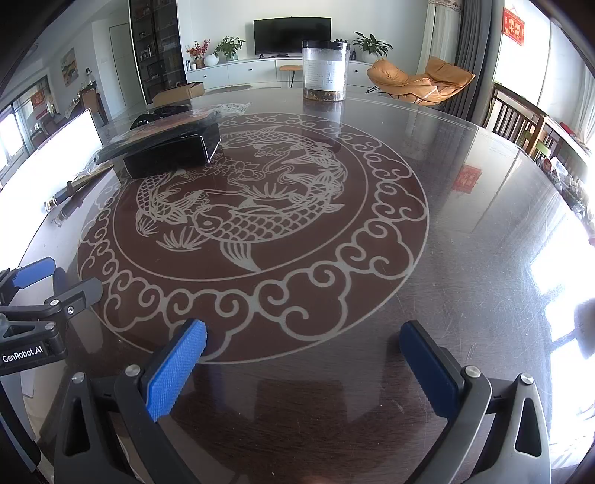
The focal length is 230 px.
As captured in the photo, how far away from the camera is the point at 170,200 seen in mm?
177

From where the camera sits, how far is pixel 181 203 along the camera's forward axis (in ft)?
0.573

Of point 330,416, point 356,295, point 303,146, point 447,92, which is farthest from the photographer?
point 447,92

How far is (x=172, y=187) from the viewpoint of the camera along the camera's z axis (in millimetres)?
189

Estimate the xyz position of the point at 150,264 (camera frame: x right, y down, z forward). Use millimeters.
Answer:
(-108, 6, 138)

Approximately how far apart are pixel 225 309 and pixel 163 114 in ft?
1.066

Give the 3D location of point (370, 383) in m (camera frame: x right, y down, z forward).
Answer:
(0.034, 0.063, 0.097)

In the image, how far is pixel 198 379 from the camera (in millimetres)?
97

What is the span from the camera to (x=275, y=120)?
0.902ft

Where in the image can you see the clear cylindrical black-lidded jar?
(325, 71)

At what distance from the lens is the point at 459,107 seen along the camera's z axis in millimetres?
1521

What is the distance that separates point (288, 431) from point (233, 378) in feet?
0.125

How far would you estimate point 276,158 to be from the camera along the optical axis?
21.1 cm

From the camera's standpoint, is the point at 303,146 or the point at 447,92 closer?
the point at 303,146

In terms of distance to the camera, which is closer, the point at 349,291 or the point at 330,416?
the point at 330,416

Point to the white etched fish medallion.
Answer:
(238, 209)

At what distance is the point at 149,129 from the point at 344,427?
0.308 meters

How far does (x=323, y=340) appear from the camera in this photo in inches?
4.39

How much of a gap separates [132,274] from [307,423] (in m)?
0.148
